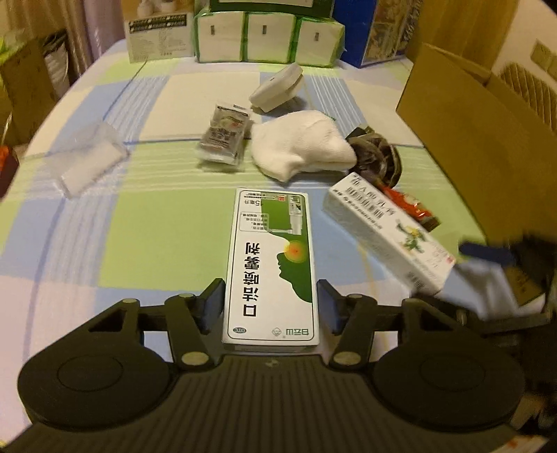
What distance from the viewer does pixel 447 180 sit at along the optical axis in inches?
11.09

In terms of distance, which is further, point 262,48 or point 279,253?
point 262,48

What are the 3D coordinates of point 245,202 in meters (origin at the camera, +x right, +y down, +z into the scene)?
(-0.018, -0.014, 0.185)

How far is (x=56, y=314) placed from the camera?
0.147 m

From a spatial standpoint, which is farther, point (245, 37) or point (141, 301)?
point (245, 37)

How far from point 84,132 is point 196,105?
15.8 centimetres

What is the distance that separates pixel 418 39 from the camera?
1.765ft

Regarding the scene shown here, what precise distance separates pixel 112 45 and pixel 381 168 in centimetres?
156.7

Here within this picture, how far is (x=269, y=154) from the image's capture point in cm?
24.0

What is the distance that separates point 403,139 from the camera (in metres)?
0.316

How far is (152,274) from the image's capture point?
0.181 m

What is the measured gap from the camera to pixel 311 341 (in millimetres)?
122

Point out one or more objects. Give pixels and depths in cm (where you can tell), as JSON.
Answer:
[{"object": "orange packet", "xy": [404, 202], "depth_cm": 20.6}, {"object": "long white carton", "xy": [383, 233], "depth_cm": 19.0}, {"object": "clear plastic bag", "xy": [91, 164]}, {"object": "white sock", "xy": [299, 146], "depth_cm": 22.6}]

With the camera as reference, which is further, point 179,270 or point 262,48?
point 262,48

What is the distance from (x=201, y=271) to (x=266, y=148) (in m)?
0.130

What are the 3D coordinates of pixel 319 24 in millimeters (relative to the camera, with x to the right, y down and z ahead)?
(80, -328, 338)

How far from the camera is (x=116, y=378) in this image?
4.6cm
